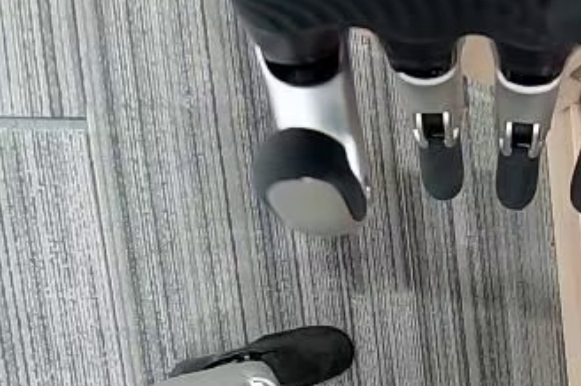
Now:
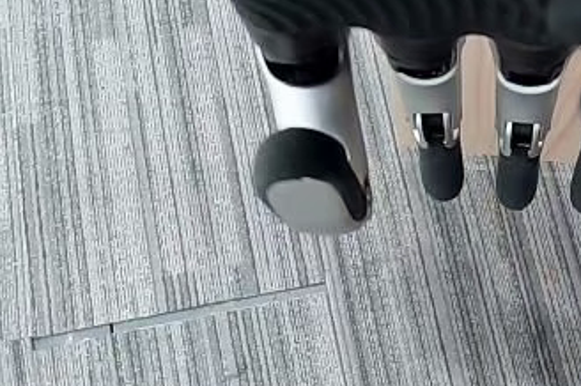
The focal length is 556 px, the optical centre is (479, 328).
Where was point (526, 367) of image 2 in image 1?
[321, 258]
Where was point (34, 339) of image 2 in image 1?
out of view
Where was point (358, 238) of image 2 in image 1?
[136, 73]
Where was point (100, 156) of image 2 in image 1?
out of view
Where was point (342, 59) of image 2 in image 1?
on the gripper
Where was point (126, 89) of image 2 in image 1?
out of view
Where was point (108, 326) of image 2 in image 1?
out of view
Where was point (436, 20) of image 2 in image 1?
on the gripper
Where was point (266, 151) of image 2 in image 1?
on the gripper
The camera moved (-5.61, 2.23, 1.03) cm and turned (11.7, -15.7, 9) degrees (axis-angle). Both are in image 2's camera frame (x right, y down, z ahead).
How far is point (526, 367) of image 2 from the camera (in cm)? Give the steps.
Match in image 1: (321, 258)
Lens distortion: small
With the camera's turn undone = (321, 258) rotated by (-11.7, 15.7, -9) degrees = (478, 386)
Disparity in x = 478 - 526 = -48 px
Pixels from centre = 478 - 479 = -1 px
Depth = (focal length * move right - pixels from centre * move ahead) / disparity = (556 * (-5.61) - (-1) * 1.03) / (-48) = (-3119.16 - (-1.03)) / (-48) = -3118.13 / (-48) = 65.0 cm
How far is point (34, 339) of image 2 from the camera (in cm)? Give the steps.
Match in image 1: out of view, so can't triangulate
Estimated depth: about 59.9 cm
